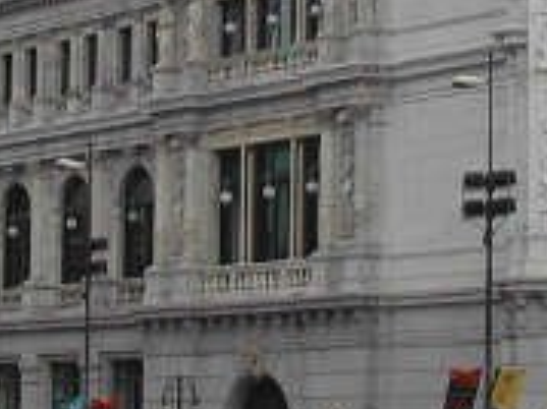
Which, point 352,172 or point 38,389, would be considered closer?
point 352,172

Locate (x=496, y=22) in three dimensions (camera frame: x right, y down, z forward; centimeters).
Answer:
(507, -414, 5685)

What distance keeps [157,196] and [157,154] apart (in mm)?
1183

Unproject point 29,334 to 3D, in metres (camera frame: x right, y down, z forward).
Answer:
(-7.14, 3.79, 72.93)

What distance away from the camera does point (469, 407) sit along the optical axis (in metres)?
52.4

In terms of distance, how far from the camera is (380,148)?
198ft

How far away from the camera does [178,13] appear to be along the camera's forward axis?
66636 millimetres

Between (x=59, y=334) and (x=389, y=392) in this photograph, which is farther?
(x=59, y=334)

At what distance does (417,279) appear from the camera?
59098 mm

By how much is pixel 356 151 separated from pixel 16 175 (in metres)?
16.8

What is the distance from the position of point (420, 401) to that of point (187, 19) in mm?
13346

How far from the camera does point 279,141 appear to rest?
63427mm

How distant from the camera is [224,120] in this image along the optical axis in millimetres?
64896

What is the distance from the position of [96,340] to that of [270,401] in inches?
321

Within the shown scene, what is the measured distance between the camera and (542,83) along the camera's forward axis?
54798 mm

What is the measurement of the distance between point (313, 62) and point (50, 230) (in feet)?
43.8

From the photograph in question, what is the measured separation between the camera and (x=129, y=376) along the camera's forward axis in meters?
69.2

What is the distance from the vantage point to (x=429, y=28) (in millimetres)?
59115

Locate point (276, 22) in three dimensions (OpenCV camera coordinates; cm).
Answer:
(8, -465, 6377)

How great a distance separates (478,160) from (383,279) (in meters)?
4.45

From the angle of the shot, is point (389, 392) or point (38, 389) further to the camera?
point (38, 389)
